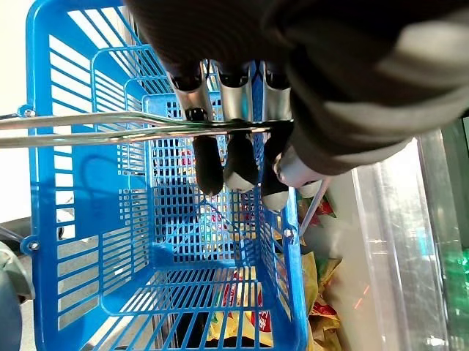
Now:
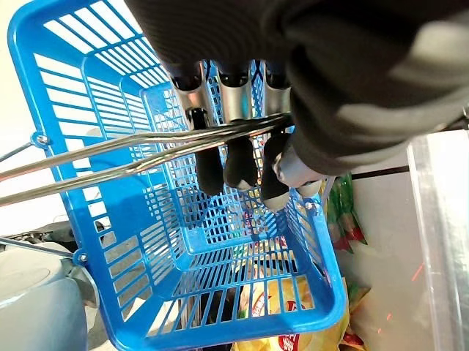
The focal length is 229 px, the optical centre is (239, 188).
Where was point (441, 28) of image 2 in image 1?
on the gripper
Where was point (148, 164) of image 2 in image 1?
moved
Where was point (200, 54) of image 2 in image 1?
on the gripper
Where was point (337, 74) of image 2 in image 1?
on the gripper
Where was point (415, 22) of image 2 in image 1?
on the gripper
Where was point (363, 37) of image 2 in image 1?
on the gripper
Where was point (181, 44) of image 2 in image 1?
on the gripper
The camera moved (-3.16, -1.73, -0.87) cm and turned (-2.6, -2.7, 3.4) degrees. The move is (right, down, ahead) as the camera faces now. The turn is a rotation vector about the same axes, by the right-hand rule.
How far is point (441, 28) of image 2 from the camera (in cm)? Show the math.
In image 1: it moves with the camera, so can't triangulate
Estimated depth ~ 4.0 cm
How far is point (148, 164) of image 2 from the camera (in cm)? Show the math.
In image 1: it moved, so can't triangulate
Estimated depth ~ 12.5 cm
